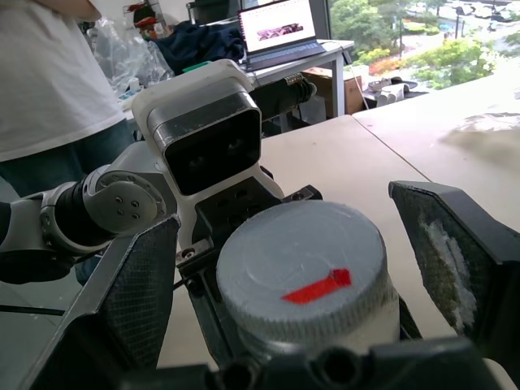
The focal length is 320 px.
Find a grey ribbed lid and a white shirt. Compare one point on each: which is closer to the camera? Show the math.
Grey ribbed lid: pixel (288, 248), depth ≈ 8.9 cm
White shirt: pixel (58, 101), depth ≈ 86.8 cm
Depths: 8.9 < 86.8
Closer: grey ribbed lid
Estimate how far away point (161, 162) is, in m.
0.12
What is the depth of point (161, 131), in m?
0.12
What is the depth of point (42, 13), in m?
0.83
